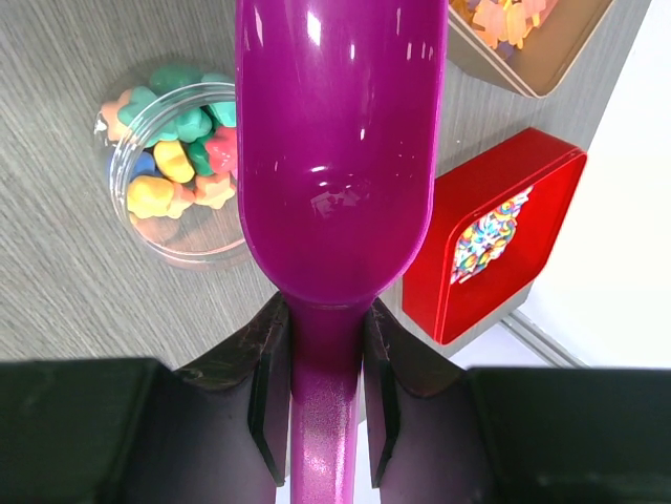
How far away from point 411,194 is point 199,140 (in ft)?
0.406

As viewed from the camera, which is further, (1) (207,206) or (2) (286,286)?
(1) (207,206)

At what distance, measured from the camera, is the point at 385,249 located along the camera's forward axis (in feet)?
0.390

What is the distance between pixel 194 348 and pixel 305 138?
24.1 centimetres

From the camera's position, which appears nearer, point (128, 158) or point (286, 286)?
point (286, 286)

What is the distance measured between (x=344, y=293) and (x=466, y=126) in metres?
0.284

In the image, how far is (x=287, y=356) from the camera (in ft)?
0.356

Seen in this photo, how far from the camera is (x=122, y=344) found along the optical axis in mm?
266

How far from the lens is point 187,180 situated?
203 millimetres

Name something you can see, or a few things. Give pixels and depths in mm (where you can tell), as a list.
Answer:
- small clear jar [178,158]
- purple scoop [336,147]: 115 mm

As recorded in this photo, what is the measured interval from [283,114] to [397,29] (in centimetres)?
3.7

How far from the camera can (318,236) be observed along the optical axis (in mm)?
119

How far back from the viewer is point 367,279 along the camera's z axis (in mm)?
117

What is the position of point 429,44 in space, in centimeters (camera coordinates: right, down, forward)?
(2.5, -5.5, 10.8)

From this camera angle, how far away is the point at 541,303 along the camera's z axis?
28.13 inches

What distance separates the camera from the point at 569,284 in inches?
25.48

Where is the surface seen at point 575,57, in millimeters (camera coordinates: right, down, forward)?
(164, -134, 280)

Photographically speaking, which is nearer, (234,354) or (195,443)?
(195,443)
